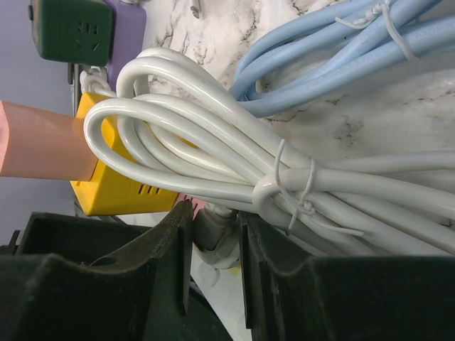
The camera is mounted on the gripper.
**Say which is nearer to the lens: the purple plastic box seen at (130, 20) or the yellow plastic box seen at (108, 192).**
The yellow plastic box.

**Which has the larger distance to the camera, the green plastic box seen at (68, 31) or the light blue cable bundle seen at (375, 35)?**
The green plastic box.

